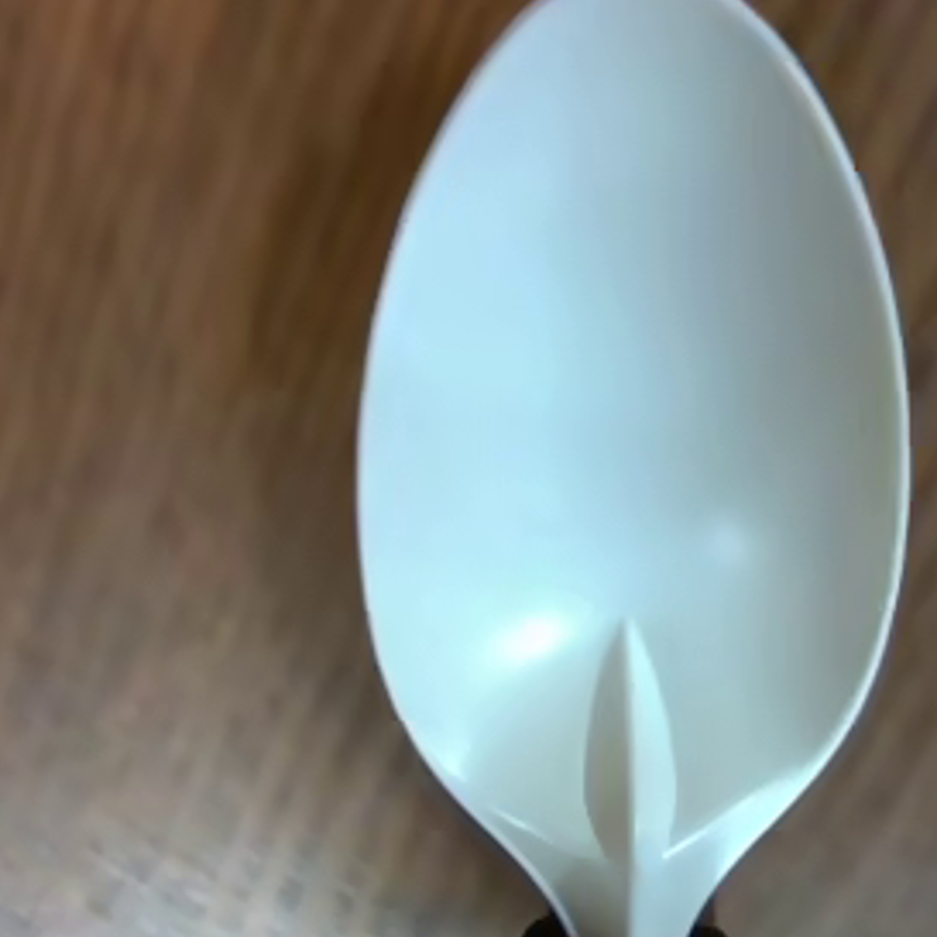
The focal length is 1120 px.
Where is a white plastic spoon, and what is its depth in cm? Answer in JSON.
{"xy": [633, 434], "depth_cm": 7.9}
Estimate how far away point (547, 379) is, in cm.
7.8
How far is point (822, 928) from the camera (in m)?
0.097
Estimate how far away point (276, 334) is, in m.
0.084
